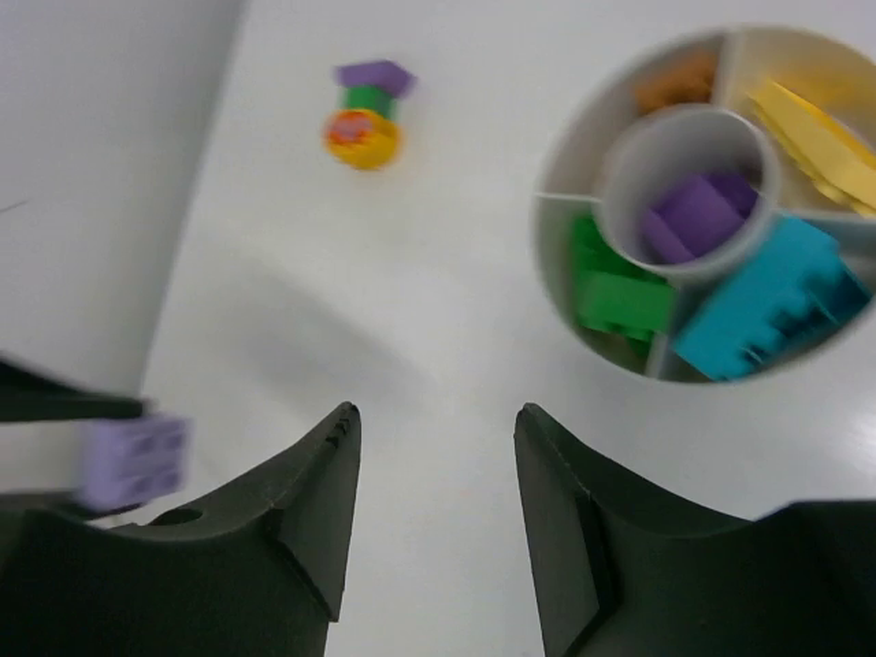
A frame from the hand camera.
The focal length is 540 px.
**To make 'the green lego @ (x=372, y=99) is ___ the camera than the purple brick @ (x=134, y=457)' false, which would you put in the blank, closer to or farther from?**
Closer to.

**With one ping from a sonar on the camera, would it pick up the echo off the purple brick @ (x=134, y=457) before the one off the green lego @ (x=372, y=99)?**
Yes.

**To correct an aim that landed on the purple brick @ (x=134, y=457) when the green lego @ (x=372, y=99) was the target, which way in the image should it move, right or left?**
Right.

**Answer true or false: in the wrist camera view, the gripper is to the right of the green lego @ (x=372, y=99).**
True.

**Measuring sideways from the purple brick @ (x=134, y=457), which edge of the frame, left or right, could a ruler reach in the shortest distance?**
Left.

